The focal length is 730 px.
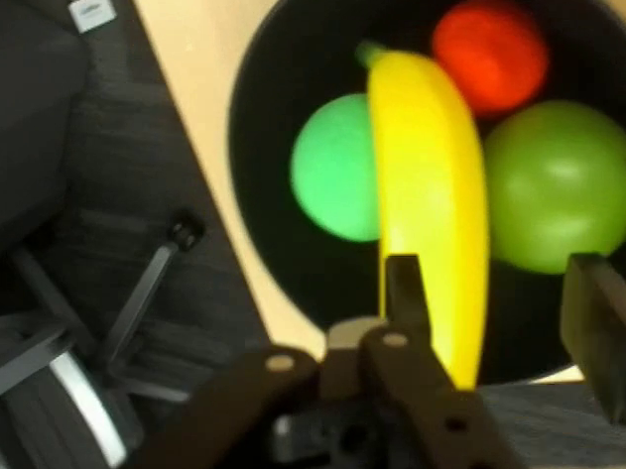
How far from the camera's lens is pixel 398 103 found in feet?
0.783

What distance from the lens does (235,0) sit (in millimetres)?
366

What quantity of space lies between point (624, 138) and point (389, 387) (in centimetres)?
18.7

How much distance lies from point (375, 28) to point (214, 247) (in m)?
1.156

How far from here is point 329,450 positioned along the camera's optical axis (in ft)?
0.385

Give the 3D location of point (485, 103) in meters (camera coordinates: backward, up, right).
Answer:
(-0.277, 0.050, 0.066)

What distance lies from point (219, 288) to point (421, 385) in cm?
134.0

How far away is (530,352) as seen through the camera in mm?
278

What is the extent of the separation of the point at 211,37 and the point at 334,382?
295 millimetres

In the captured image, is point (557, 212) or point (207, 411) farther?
point (557, 212)

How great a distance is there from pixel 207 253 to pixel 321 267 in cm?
114.5

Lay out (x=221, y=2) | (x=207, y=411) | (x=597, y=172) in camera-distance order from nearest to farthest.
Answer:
(x=207, y=411) → (x=597, y=172) → (x=221, y=2)

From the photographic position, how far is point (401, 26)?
30.1cm

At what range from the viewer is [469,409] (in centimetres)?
9.6

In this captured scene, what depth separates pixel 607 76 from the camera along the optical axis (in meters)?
0.267

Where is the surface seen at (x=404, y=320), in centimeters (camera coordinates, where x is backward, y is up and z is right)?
(-13.3, -1.6, 1.7)

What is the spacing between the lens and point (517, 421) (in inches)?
50.49

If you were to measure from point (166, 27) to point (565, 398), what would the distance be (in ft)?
3.466

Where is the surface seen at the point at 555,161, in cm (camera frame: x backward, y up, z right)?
(-25.0, 2.6, 8.5)

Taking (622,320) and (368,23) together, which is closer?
(622,320)

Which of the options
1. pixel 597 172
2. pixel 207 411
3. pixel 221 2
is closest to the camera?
pixel 207 411

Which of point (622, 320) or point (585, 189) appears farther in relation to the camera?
point (585, 189)

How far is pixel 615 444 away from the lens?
121.5cm
